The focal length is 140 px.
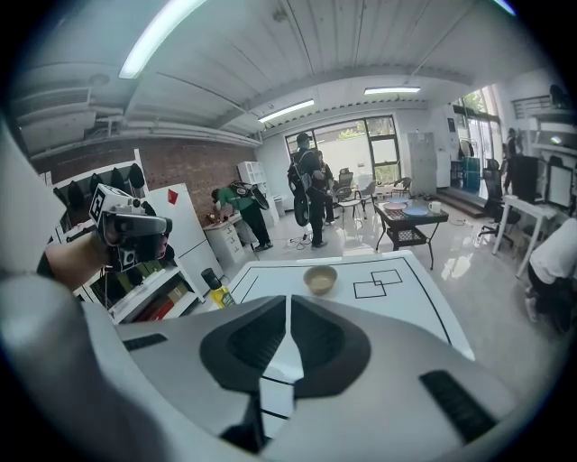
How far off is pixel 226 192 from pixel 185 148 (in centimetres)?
129.6

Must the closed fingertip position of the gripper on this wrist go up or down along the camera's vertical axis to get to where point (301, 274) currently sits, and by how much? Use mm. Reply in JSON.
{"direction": "down", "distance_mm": 141}

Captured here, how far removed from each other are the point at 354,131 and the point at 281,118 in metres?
2.20

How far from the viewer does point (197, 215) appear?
2308 millimetres

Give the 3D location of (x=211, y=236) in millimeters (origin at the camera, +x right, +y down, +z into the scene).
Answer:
(-1371, 164, 2262)

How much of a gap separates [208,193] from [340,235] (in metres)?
2.74

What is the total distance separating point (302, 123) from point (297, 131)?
32.2cm

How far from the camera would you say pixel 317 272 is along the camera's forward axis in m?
0.49

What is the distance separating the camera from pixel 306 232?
2.83 meters

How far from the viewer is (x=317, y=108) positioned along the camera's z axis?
9.673 feet

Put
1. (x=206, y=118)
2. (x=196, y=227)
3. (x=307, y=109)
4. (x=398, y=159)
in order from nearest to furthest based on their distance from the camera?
1. (x=196, y=227)
2. (x=206, y=118)
3. (x=307, y=109)
4. (x=398, y=159)

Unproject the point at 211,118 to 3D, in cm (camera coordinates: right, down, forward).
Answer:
(-160.5, -230.4, 218.5)

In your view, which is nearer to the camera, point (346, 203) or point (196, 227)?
point (196, 227)

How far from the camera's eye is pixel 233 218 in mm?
2513

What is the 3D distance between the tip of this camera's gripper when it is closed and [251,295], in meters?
0.46

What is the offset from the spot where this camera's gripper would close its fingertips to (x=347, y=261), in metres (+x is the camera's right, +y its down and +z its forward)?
(0.262, 0.089, 0.434)

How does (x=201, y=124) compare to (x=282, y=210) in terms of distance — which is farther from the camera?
(x=282, y=210)

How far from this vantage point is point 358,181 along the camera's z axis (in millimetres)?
3562

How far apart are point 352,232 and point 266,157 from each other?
353.8 cm

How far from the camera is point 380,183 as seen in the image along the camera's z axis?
12.240 feet

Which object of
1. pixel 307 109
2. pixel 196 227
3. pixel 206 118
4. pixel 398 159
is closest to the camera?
pixel 196 227

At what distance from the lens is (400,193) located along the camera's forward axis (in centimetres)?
298.8

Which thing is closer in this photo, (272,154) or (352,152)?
(352,152)

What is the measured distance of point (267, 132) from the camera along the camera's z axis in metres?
3.74

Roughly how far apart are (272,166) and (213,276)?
4429 mm

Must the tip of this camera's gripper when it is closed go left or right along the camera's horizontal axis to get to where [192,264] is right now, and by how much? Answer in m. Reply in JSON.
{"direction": "left", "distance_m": 1.235}

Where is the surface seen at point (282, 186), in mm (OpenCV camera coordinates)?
(-160, -1368, 4371)
